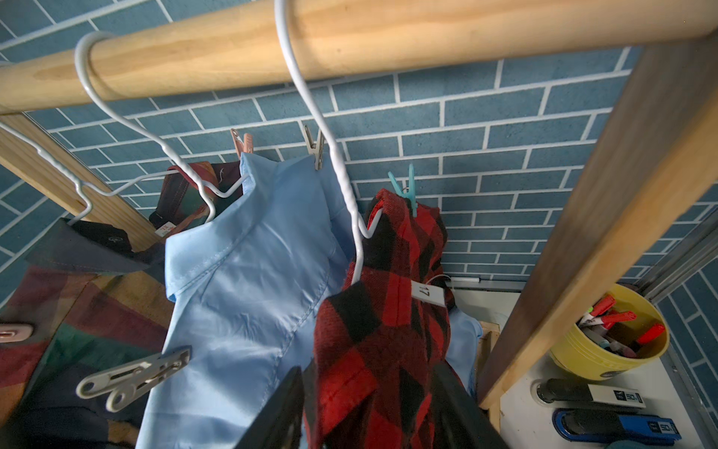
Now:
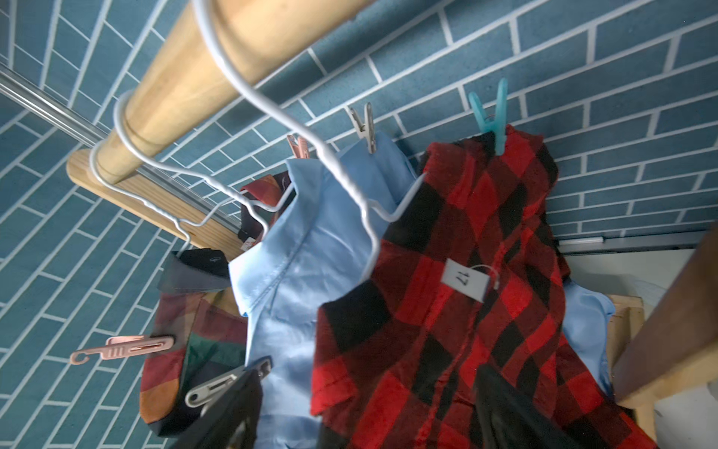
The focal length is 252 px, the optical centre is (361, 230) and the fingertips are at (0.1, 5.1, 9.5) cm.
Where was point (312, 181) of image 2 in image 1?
[265, 178]
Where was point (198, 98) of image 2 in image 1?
[214, 74]
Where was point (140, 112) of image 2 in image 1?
[123, 60]
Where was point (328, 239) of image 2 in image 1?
[271, 236]
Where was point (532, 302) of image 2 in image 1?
[434, 323]
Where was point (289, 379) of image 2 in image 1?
[207, 374]
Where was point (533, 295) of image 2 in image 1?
[434, 318]
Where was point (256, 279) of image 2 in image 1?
[195, 260]
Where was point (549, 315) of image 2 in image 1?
[443, 335]
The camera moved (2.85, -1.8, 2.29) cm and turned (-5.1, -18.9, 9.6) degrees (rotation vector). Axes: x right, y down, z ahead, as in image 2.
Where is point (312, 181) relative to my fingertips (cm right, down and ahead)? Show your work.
Same point in image 1: (265, 178)
Lens distortion: small
Corrected for the turn = (265, 178) rotated by (5.1, 18.9, -9.6) degrees = (343, 168)
Shift in x = 343 - 312 = 31 px
Pixels from centre = 343 - 361 = -18 px
Depth = (focal length * move right - pixels from centre * move ahead) / shift = (252 * 2.85 - (-18) * 2.29) / 31 = (718.2 - (-41.22)) / 31 = 759.42 / 31 = 24.5 cm
Right of the camera: about -4.7 cm
Down from the camera: about -4.5 cm
From the fingertips = (right, down, depth) - fingertips = (-4.7, -4.5, 24.5) - (0.1, 5.1, 9.5) = (-4.8, -9.6, 15.0) cm
Would closing now pinch that exact spot? no
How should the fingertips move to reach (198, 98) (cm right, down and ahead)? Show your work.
Same point in image 1: (214, 74)
Lens distortion: small
Corrected for the turn = (214, 74) rotated by (5.1, 18.9, -9.6) degrees = (283, 84)
Shift in x = 283 - 198 = 85 px
Pixels from centre = 283 - 361 = -78 px
Depth = (focal length * move right - pixels from centre * move ahead) / shift = (252 * 2.85 - (-78) * 2.29) / 85 = (718.2 - (-178.62)) / 85 = 896.82 / 85 = 10.6 cm
Right of the camera: about -6.9 cm
Down from the camera: about -5.2 cm
From the fingertips = (right, down, depth) - fingertips = (-6.9, -5.2, 10.6) - (0.1, 5.1, 9.5) = (-7.0, -10.3, 1.1) cm
Would closing now pinch that exact spot? no
